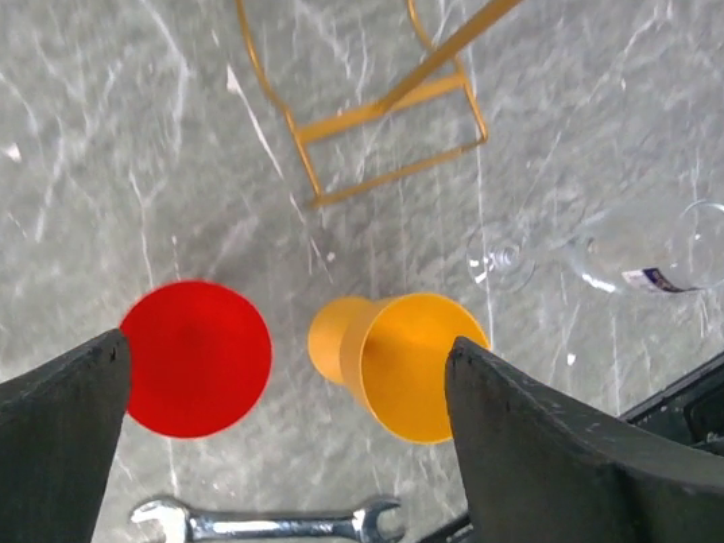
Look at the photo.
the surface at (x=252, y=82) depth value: 472 mm
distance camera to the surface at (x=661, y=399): 580 mm
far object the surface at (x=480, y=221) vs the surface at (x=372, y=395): the surface at (x=480, y=221)
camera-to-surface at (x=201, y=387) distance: 299 mm
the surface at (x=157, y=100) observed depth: 450 mm
